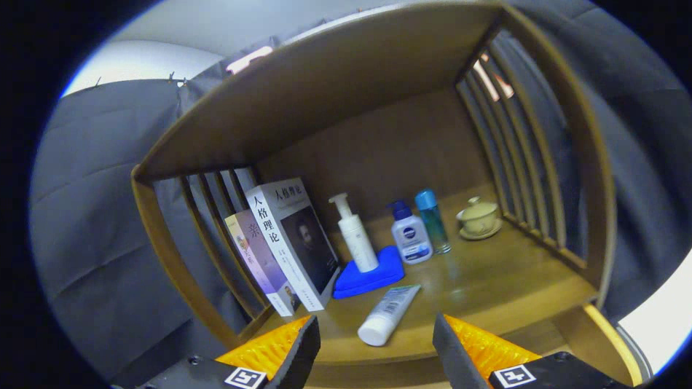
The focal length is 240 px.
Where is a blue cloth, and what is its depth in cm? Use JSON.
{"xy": [355, 282], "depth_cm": 42.5}
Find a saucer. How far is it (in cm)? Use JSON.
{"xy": [465, 234], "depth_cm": 46.7}
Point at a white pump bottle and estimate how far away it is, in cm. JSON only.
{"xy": [352, 229], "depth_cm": 45.5}
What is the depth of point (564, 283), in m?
0.230
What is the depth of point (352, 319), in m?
0.347
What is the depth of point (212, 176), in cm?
40.6
